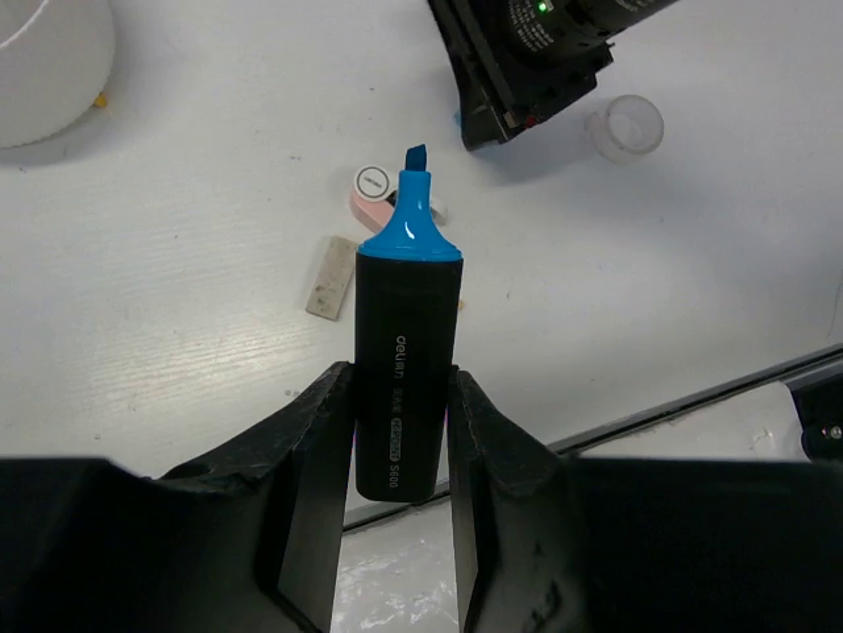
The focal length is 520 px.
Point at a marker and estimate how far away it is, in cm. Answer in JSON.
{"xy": [408, 264], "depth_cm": 12.9}
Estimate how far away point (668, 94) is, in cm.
42.6
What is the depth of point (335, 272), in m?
0.342
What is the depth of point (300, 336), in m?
0.342
